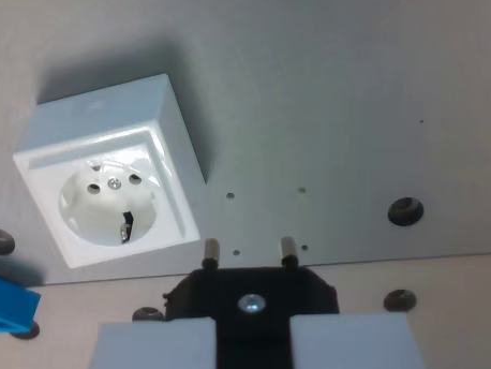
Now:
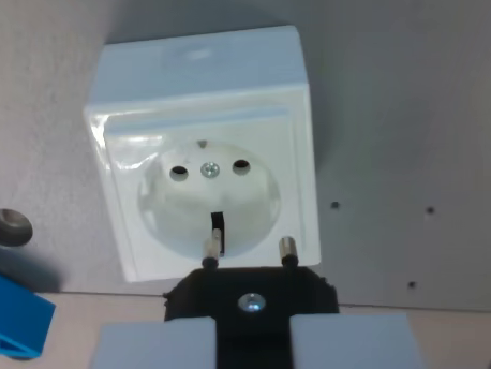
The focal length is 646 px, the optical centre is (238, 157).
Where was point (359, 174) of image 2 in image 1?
[241, 170]
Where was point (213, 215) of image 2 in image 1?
[125, 214]
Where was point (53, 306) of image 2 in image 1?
[39, 295]
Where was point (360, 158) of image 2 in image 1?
[238, 158]
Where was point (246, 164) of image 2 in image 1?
[137, 177]
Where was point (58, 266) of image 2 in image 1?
[38, 266]
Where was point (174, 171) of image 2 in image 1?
[90, 187]
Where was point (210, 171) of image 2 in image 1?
[115, 184]
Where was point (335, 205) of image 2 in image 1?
[230, 195]
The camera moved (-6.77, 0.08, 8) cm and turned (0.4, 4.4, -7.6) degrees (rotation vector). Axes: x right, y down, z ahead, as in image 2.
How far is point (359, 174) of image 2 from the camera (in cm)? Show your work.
In image 1: (241, 170)
Lens distortion: small
Without the rotation = (241, 170) rotated by (-0.4, -4.4, 7.6) degrees = (189, 172)
Parallax in x = 189 − 359 = -170 px
Pixels from centre = 189 − 238 = -49 px
Depth = (focal length × move right − pixels from centre × move ahead) / parallax = (646 × (-6.77) − (-49) × 8) / (-170) = (-4373.42 − (-392)) / (-170) = -3981.42 / (-170) = 23.4 cm
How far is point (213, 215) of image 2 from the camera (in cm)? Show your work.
In image 1: (125, 214)
Lens distortion: small
Without the rotation = (125, 214) rotated by (-0.4, -4.4, 7.6) degrees = (66, 201)
Parallax in x = 66 − 213 = -147 px
Pixels from centre = 66 − 238 = -172 px
Depth = (focal length × move right − pixels from centre × move ahead) / parallax = (646 × (-6.77) − (-172) × 8) / (-147) = (-4373.42 − (-1376)) / (-147) = -2997.42 / (-147) = 20.4 cm
